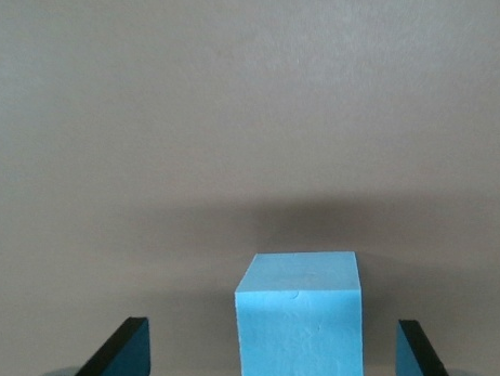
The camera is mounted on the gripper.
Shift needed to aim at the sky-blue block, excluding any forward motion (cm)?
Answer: right 1.0 / up 0.4
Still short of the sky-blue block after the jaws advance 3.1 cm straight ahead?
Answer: No.
